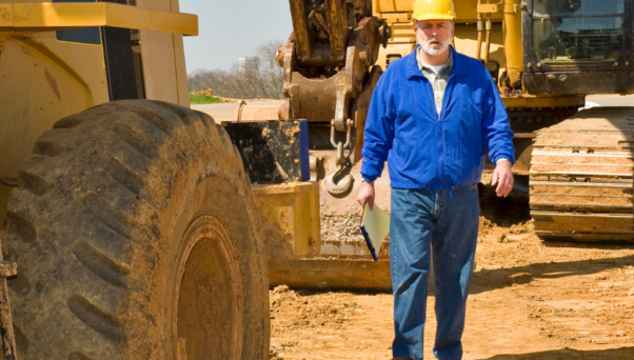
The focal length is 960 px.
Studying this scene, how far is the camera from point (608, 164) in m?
8.36

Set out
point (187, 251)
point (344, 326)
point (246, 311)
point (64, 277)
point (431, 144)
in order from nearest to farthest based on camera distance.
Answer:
point (64, 277) < point (187, 251) < point (246, 311) < point (431, 144) < point (344, 326)

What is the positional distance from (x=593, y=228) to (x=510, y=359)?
3568 mm

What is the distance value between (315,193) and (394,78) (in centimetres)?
96

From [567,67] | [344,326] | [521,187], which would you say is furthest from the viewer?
[521,187]

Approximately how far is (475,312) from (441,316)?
164cm

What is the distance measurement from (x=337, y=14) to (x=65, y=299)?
522 centimetres

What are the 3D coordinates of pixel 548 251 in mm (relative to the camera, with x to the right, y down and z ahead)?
(2210, 680, 9134)

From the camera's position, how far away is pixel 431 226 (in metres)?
5.04

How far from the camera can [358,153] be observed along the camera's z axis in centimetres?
777

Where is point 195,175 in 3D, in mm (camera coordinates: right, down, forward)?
(-405, -16, 3206)

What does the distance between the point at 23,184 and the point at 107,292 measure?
426mm

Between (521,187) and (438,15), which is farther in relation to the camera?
(521,187)

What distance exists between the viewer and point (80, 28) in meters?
3.85

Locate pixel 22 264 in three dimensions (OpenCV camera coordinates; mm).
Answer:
(-827, 238, 2715)

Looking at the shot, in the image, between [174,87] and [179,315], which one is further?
[174,87]

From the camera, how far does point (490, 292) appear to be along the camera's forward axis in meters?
7.40

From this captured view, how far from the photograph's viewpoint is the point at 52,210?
2751 millimetres

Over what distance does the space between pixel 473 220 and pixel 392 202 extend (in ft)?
1.45

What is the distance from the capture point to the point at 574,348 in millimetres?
5654

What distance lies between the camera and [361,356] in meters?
5.60

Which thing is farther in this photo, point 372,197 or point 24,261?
point 372,197

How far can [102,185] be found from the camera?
278cm
